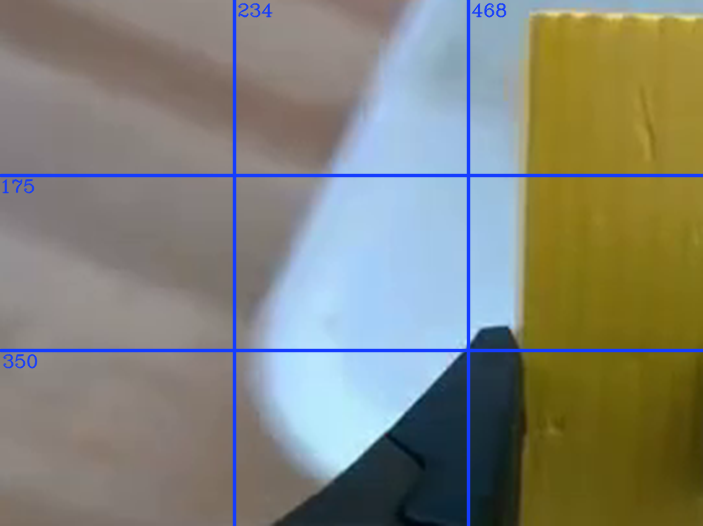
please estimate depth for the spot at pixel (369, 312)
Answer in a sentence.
The spot at pixel (369, 312) has a depth from the camera of 23.6cm.
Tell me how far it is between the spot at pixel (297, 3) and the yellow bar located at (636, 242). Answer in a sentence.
The vector from the spot at pixel (297, 3) to the yellow bar located at (636, 242) has a length of 17.8cm.
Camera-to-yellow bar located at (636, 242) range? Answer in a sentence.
Measured from the camera, the yellow bar located at (636, 242) is 8.7cm away.
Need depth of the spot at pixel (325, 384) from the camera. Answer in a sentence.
Looking through the camera, the spot at pixel (325, 384) is about 23.5cm away.
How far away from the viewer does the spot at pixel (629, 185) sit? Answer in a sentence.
The distance between the lens and the spot at pixel (629, 185) is 8.6cm.
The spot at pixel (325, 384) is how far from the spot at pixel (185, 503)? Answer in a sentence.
The 3D distance between the spot at pixel (185, 503) and the spot at pixel (325, 384) comes to 4.7cm.
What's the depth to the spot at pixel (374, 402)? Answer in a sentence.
From where the picture was taken, the spot at pixel (374, 402) is about 23.5cm away.
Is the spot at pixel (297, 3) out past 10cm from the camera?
yes
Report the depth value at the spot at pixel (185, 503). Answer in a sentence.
The spot at pixel (185, 503) has a depth from the camera of 23.6cm.
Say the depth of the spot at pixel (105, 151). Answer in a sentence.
In this image, the depth of the spot at pixel (105, 151) is roughly 24.0cm.
